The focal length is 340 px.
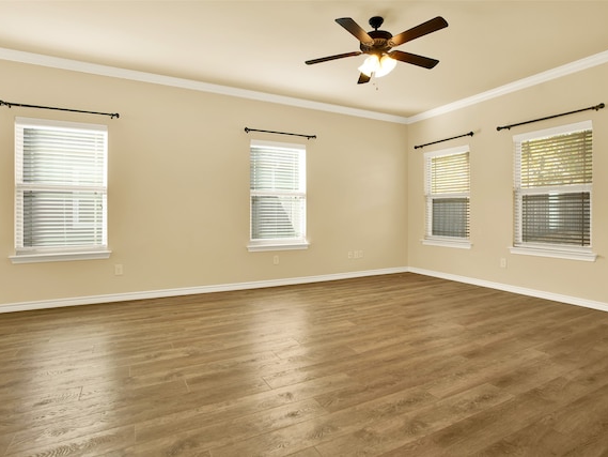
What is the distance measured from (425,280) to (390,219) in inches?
50.8

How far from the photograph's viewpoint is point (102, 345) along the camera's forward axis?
2776 mm

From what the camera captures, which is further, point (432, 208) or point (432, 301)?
point (432, 208)

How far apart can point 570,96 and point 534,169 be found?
0.90 m

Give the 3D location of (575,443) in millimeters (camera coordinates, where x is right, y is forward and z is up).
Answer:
(1270, 1617, -1006)

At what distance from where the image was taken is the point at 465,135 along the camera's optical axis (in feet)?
17.3

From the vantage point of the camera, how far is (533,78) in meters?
4.41

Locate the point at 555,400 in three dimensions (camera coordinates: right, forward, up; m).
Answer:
(1.45, 1.99, -0.99)

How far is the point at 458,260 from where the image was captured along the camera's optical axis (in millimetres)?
5498

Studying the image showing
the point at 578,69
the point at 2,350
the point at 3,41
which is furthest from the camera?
the point at 578,69

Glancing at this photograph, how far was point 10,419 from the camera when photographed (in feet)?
5.73

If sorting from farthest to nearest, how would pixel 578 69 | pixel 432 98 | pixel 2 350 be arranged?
pixel 432 98 → pixel 578 69 → pixel 2 350

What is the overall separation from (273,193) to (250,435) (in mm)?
3817

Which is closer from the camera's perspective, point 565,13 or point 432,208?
point 565,13

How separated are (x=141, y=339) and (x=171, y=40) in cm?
291

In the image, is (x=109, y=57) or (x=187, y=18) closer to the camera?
(x=187, y=18)

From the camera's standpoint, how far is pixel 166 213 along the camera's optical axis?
14.4ft

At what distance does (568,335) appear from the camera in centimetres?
306

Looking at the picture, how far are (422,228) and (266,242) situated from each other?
114 inches

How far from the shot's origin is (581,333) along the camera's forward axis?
10.2 feet

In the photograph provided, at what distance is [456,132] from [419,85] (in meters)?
1.25

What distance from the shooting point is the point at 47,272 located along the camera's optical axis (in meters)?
3.80

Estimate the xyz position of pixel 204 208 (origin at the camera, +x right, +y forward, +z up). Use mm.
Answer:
(-1364, 4625, 279)
